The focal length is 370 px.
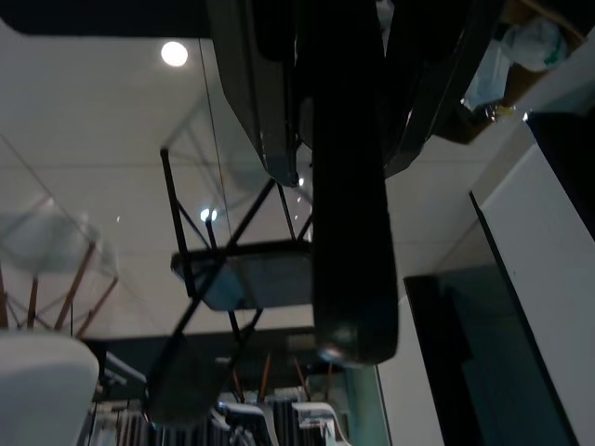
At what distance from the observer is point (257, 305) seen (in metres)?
1.092

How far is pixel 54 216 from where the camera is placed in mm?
1231

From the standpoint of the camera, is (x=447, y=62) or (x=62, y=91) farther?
(x=62, y=91)

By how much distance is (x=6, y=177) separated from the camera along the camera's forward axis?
1059mm

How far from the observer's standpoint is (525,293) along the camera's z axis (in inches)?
41.48

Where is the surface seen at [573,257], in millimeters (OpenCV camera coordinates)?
(669, 60, 896)

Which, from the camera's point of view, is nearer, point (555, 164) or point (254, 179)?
point (555, 164)

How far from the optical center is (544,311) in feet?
3.242

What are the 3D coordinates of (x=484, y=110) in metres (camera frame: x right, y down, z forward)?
(0.387, -0.256, 0.764)

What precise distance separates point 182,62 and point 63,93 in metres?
0.299

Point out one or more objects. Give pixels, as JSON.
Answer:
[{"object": "dark handle", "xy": [349, 186]}]

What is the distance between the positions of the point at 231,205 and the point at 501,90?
0.846m

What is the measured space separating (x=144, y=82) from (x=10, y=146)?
44.4 centimetres

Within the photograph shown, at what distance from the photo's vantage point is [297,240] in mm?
873

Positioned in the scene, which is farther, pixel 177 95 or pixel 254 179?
pixel 254 179

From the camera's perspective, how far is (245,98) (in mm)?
68

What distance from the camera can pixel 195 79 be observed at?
839 mm

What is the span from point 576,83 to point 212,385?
122.1cm
